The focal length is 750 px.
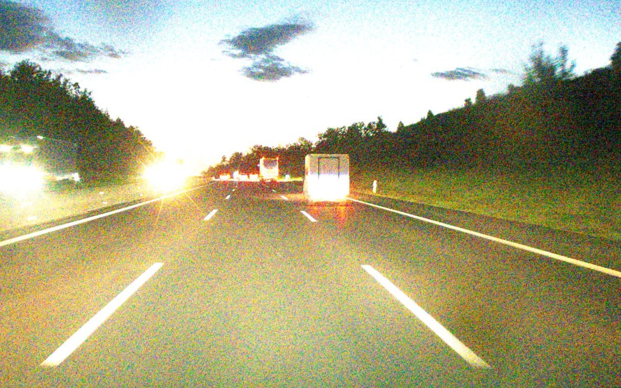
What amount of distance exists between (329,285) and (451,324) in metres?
2.75

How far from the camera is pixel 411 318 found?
318 inches

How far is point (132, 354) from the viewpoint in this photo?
636cm

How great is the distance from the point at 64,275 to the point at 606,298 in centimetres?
747

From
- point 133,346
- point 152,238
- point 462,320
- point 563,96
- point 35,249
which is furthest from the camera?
point 563,96

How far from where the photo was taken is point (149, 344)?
663 centimetres

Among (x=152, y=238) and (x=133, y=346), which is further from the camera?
(x=152, y=238)

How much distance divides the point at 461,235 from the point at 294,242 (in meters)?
4.69

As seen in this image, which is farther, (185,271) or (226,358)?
(185,271)

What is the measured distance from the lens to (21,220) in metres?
20.1

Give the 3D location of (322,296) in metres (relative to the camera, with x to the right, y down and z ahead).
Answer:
(0.15, 1.22, 9.36)

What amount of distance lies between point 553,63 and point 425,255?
42010 mm

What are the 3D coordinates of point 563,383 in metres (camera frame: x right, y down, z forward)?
(1.88, 1.34, 5.68)

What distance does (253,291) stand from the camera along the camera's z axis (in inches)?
382

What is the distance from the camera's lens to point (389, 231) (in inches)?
776

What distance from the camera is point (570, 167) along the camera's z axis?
3531 centimetres

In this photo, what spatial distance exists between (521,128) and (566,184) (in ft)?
82.3

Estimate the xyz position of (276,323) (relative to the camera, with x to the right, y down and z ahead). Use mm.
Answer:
(-352, 1271, 7735)

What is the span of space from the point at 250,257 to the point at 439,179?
44957mm

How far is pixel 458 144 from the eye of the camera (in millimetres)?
67135

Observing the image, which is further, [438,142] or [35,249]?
[438,142]

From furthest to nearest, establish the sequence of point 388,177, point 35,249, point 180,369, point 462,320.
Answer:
1. point 388,177
2. point 35,249
3. point 462,320
4. point 180,369

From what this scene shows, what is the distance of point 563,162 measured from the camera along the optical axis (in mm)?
36764
